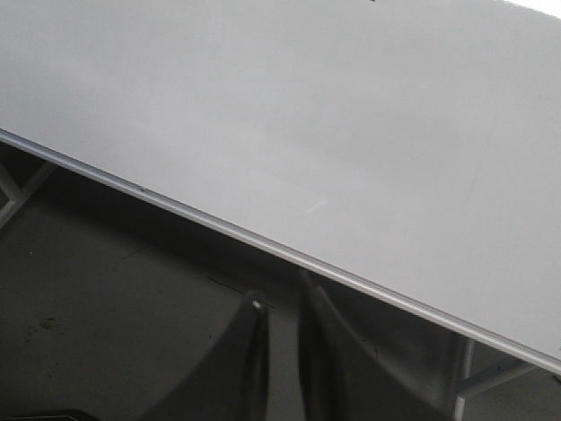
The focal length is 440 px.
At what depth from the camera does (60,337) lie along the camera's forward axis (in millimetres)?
1115

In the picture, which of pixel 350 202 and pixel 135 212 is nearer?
pixel 350 202

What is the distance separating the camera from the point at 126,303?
3.848ft

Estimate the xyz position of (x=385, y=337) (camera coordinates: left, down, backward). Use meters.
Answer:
(-0.275, 0.331, -1.173)

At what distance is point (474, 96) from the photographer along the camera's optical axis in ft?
1.291

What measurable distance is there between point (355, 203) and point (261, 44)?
0.187 m

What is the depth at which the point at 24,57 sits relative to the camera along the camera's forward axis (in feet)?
1.724

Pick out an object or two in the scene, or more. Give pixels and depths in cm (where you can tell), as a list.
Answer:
- whiteboard [306, 112]: 44.6 cm
- grey frame leg [464, 374]

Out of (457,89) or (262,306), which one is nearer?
(262,306)

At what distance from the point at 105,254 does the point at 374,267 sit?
0.960 meters

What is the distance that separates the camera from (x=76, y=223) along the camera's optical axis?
1.287 m

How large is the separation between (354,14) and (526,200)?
0.767ft

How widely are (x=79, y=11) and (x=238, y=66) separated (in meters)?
0.191

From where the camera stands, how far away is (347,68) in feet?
1.364

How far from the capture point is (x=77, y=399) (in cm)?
103.8

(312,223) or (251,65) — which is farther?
(312,223)

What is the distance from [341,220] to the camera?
483 millimetres

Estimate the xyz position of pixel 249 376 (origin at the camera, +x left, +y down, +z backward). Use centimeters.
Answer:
(0.5, 2.8, -7.5)
